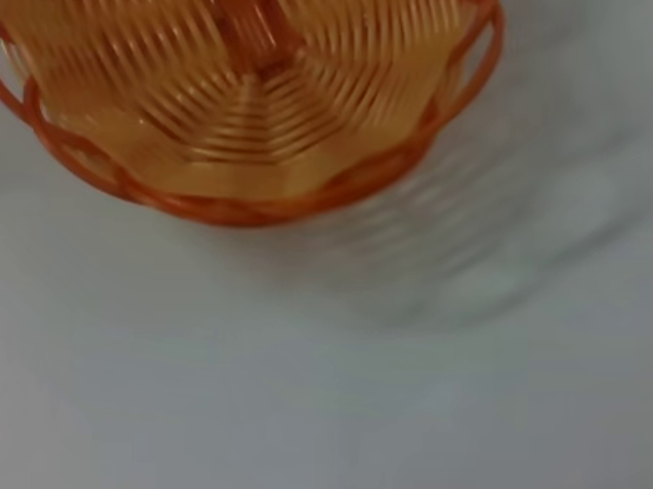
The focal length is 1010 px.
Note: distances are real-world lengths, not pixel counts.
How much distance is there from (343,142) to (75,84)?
0.214 ft

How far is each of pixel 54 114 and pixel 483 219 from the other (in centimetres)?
10.2

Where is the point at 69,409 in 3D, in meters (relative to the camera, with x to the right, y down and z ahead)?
(-0.059, 0.038, 0.234)

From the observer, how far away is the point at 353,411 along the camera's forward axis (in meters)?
0.228

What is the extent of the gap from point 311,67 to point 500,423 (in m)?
0.095

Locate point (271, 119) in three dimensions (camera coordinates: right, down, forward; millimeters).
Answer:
(-13, -30, 244)

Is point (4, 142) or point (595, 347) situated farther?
point (4, 142)

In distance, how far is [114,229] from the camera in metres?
0.248

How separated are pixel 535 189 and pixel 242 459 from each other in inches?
3.66

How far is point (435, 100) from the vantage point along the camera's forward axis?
21.6cm

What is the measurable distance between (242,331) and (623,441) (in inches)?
3.45

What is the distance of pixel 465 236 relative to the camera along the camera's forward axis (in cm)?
24.0

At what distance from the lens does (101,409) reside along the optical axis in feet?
0.765

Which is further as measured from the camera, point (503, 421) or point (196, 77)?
point (196, 77)

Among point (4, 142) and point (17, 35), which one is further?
point (4, 142)

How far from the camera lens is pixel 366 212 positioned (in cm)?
24.4

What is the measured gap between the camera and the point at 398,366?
231 mm

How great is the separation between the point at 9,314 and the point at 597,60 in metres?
0.157

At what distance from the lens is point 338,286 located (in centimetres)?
23.8

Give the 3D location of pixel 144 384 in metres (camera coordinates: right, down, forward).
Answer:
(-0.042, 0.032, 0.234)

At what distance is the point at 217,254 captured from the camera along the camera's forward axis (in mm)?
243
